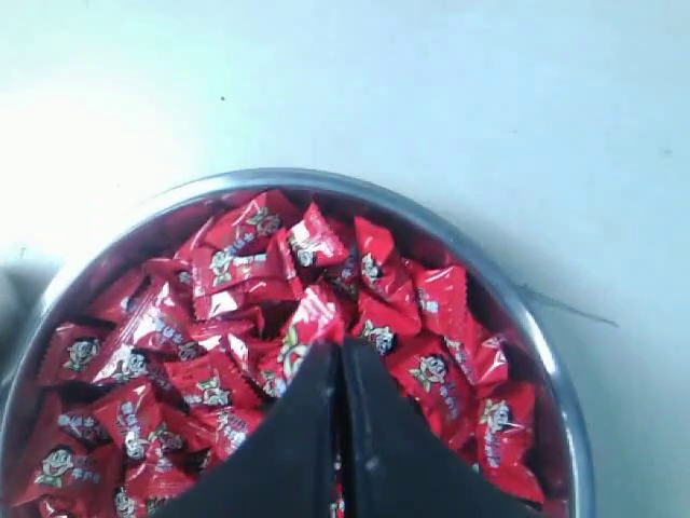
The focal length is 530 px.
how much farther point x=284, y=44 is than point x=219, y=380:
0.035m
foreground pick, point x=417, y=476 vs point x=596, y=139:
point x=417, y=476
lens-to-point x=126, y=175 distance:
0.260m
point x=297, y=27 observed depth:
0.251m
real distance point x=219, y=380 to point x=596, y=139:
0.185m
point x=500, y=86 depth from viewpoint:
0.232m
